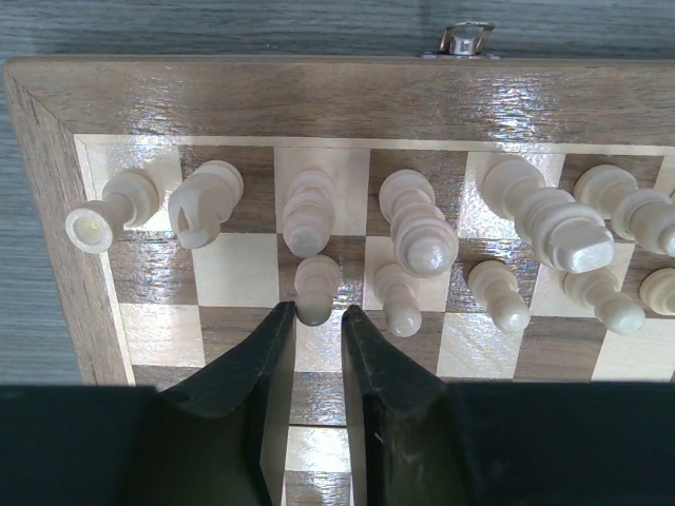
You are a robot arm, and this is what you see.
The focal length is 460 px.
For this image, determine the depth of the spot at pixel <402, 281>.
A) 4.1 in B) 6.1 in
B)
For this image, determine the depth of the spot at pixel <561, 52>.
A) 9.2 in B) 2.7 in C) 4.0 in D) 6.1 in
D)
For this image, determine the depth of the spot at pixel <115, 94>.
A) 19.0 in B) 10.2 in C) 35.4 in D) 5.4 in
D)
For this image, determine the depth of the spot at pixel <124, 226>.
A) 1.8 in B) 9.8 in C) 5.6 in D) 3.2 in
C)
For this image, determine the depth of the spot at pixel <42, 304>.
A) 4.2 in B) 7.9 in
B)
For this image, determine the depth of the spot at pixel <509, 419>.
A) 4.7 in B) 2.5 in C) 1.3 in
C)
For this image, determine the depth of the spot at pixel <519, 52>.
A) 3.2 in B) 11.6 in C) 6.1 in
C)
